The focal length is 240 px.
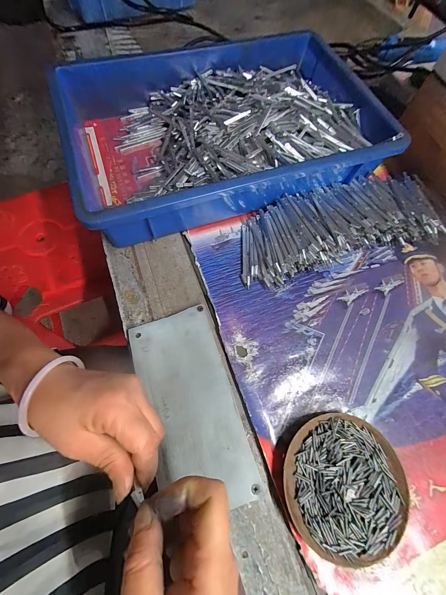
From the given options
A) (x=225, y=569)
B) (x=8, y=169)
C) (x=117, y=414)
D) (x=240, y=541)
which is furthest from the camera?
(x=8, y=169)

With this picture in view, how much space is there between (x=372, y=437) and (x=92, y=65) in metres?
0.589

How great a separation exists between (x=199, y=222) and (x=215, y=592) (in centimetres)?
32.9

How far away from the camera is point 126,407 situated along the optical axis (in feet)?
0.588

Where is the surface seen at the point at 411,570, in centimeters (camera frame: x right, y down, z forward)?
(17.1, 24.8, 21.8)

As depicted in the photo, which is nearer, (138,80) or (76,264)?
(138,80)

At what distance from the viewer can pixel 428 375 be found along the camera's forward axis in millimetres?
285

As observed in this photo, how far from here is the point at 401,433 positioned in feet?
0.859

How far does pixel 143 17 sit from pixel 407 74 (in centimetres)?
52.7

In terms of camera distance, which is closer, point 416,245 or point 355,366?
point 355,366

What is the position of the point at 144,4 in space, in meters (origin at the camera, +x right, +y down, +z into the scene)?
(-0.148, -0.550, 0.457)

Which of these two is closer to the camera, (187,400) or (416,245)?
(187,400)

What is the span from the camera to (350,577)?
0.213 meters

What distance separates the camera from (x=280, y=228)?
0.323 meters

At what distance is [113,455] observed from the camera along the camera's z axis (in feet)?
0.600

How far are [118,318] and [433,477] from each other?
94.3 cm

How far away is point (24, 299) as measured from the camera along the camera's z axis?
0.481 meters

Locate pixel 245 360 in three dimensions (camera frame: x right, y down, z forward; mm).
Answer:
(26, 74, 280)

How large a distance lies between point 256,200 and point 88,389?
0.989ft

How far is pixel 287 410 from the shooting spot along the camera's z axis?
10.41 inches

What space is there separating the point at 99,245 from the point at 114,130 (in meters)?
0.217

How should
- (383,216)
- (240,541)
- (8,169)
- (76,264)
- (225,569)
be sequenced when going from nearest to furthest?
1. (225,569)
2. (240,541)
3. (383,216)
4. (76,264)
5. (8,169)

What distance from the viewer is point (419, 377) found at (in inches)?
11.20
